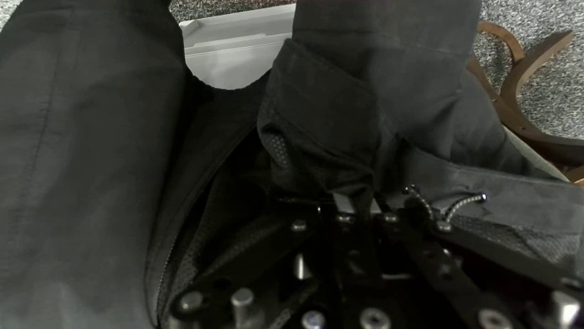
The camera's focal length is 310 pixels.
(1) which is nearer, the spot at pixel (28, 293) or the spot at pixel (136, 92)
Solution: The spot at pixel (28, 293)
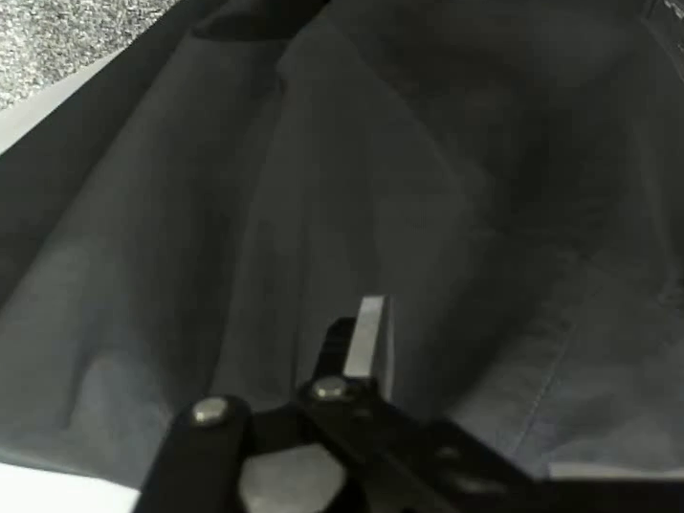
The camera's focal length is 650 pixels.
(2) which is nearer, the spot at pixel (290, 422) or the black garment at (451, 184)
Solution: The spot at pixel (290, 422)
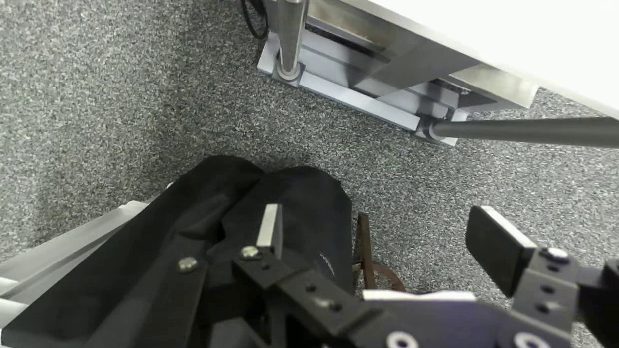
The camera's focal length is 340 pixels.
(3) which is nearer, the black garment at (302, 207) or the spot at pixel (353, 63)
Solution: The black garment at (302, 207)
